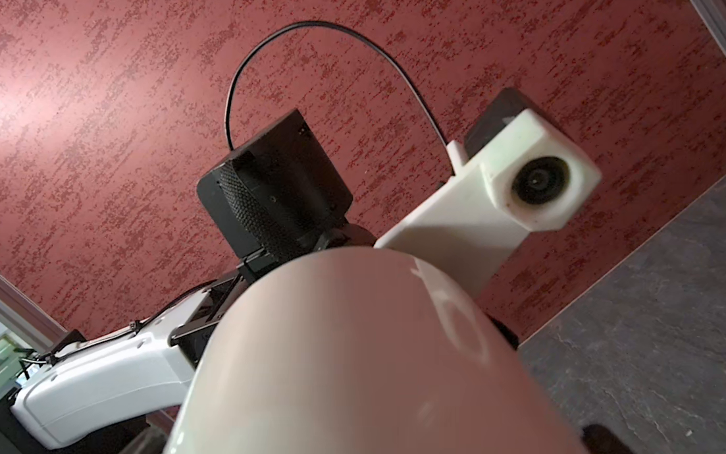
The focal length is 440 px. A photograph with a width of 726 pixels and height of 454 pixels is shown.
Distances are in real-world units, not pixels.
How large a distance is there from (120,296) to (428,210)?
0.689m

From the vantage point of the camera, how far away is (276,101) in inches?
24.38

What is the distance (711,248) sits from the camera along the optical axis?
1.722 feet

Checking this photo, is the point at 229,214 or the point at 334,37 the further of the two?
the point at 334,37

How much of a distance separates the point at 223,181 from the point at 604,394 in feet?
1.583

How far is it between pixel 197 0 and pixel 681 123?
698 millimetres

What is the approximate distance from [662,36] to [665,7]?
0.035m

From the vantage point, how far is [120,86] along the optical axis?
617mm

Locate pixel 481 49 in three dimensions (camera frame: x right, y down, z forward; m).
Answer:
(0.163, -0.230, 0.596)

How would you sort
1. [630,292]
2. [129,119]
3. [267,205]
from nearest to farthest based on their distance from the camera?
[267,205], [630,292], [129,119]

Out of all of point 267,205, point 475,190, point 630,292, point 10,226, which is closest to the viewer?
point 475,190

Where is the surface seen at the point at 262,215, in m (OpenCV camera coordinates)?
(-0.053, -0.007, 0.235)

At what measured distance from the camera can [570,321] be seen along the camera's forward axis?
618 mm

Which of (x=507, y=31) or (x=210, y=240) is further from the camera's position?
(x=210, y=240)

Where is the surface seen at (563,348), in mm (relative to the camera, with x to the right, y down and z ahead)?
(268, 150, 598)

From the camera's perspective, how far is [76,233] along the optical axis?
686 mm

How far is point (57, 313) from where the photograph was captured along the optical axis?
729mm

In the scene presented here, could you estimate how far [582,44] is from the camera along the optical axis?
23.36 inches

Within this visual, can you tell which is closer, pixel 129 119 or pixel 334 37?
pixel 334 37

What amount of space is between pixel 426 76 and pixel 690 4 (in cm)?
36.4

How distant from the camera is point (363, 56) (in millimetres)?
600

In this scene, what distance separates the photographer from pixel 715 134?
0.631m

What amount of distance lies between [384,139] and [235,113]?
215mm
